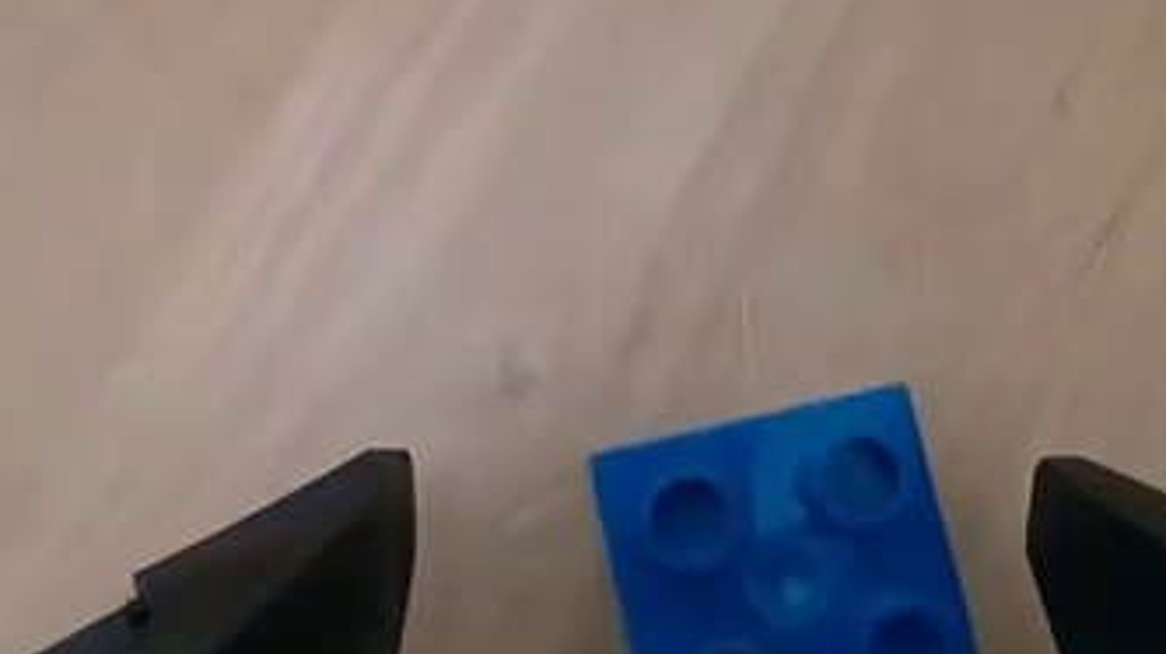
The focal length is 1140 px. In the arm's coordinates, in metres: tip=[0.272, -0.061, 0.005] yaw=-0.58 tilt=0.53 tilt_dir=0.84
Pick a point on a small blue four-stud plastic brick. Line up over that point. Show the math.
Small blue four-stud plastic brick: pixel (789, 582)
Spot straight below the gripper: (716, 519)
Gap right in the image ≈ 0.006 m
Gap up in the image ≈ -0.006 m
Image right, in the arm's axes = (cos(yaw), sin(yaw)) = (cos(-0.58), sin(-0.58)) = (0.836, -0.548)
Image up, in the arm's axes = (-sin(yaw), cos(yaw)) = (0.548, 0.836)
Move = gap right * image right + gap up * image up = 0.006 * (0.836, -0.548) + (-0.006) * (0.548, 0.836) = (0.002, -0.008) m
Target = tip + move = (0.272, -0.061) + (0.002, -0.008) = (0.274, -0.069) m
Length of the move = sqrt(0.002^2 + (-0.008)^2) = 0.008 m
Lined up to begin with (within 0.02 m)? 0.008 < 0.02, so yes
